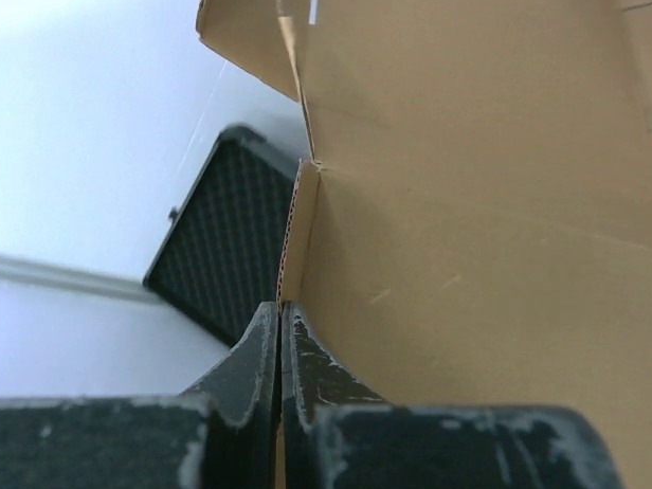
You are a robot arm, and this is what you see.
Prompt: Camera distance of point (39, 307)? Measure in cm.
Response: 63.4 centimetres

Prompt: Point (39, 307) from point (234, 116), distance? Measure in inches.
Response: 15.7 inches

